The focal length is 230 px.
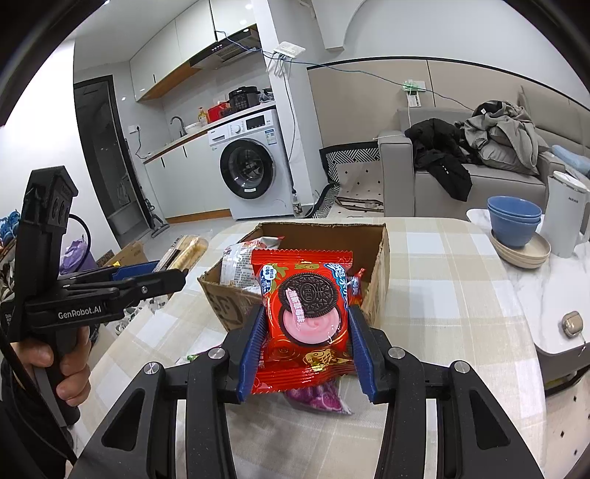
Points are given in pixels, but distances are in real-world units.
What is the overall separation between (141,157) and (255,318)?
365.9cm

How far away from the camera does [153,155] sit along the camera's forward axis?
92.87 inches

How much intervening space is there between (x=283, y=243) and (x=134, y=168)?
3.337 m

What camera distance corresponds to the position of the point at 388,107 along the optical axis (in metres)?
1.905

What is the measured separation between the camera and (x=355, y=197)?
7.208 feet

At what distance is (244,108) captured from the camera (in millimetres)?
1975

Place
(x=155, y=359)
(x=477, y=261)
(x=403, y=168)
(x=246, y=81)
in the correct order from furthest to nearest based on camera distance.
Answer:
(x=246, y=81) → (x=403, y=168) → (x=477, y=261) → (x=155, y=359)

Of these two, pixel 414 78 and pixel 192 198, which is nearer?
pixel 414 78

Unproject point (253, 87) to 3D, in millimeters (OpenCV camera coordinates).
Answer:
(-591, -1908, 1994)

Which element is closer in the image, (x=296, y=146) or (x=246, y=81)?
(x=296, y=146)

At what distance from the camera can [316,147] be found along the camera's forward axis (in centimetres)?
206.4

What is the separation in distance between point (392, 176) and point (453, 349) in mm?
1329

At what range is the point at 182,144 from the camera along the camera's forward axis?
2.097m

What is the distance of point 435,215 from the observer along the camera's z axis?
1.378 meters

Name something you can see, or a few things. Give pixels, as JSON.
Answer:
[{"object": "marble side table", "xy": [531, 294]}]

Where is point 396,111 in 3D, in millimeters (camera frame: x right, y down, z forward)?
(963, -1530, 1902)

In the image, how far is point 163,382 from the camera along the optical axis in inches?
2.34

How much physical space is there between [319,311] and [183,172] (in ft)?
9.358
